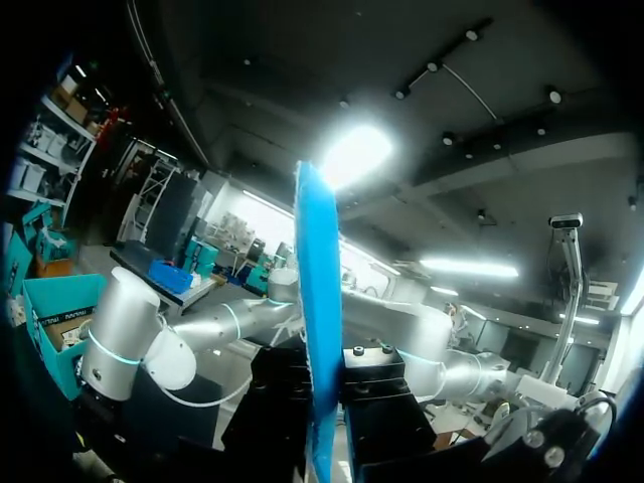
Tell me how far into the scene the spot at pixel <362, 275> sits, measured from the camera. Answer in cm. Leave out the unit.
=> 481.6
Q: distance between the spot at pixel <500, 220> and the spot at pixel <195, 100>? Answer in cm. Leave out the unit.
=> 534.6
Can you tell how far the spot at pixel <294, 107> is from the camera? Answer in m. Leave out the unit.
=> 2.382
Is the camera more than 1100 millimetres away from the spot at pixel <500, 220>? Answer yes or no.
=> yes
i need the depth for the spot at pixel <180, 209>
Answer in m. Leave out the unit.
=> 1.534
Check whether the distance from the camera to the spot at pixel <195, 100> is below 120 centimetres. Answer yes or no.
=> no
